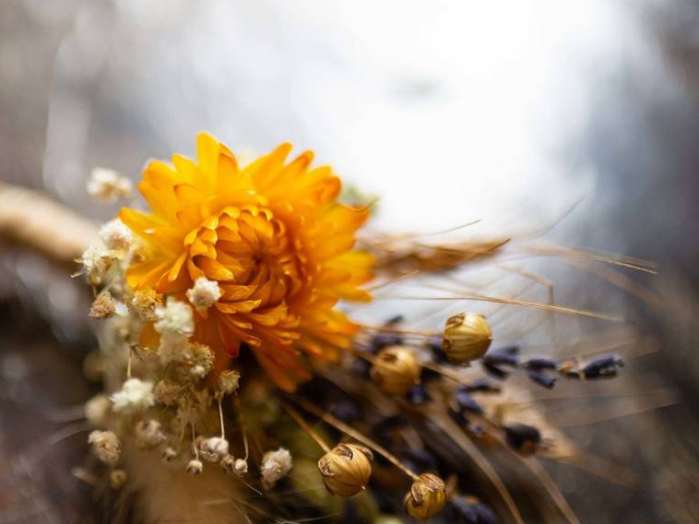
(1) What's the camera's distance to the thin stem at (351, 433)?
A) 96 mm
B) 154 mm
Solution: B) 154 mm
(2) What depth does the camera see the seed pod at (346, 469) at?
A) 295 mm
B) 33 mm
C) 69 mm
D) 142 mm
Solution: D) 142 mm
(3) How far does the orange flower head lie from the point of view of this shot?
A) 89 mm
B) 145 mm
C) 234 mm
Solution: B) 145 mm
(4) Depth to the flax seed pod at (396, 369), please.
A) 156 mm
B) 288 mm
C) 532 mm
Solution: A) 156 mm
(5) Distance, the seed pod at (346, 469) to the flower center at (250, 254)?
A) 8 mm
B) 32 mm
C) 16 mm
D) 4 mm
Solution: B) 32 mm
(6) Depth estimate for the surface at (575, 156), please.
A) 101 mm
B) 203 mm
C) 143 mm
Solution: B) 203 mm
